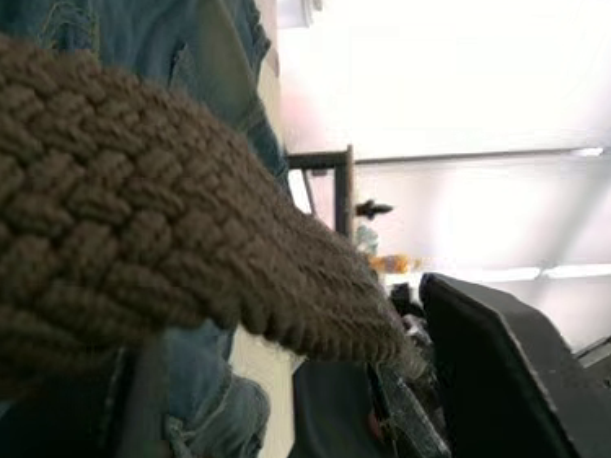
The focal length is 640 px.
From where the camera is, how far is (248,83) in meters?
0.422

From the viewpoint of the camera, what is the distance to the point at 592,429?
63mm

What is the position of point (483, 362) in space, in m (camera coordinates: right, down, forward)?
(0.021, 0.016, 0.077)

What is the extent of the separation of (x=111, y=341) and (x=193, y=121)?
0.026m

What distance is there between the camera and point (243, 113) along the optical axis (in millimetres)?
421

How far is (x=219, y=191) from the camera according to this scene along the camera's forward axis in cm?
6.4

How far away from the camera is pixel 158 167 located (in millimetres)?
60

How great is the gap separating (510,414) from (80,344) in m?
0.046

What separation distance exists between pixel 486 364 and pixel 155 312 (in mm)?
41

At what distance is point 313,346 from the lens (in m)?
0.070

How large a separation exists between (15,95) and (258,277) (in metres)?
0.028

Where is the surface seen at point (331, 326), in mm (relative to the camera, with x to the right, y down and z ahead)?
(3, 11, 74)

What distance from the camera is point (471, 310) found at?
0.081 metres

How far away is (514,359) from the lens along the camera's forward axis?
0.233 ft

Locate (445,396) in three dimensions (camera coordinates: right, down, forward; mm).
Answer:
(19, 23, 90)

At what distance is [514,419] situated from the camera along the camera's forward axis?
0.228 ft

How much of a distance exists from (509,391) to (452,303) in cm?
1.8

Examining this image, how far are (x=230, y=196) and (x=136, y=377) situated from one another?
0.076ft
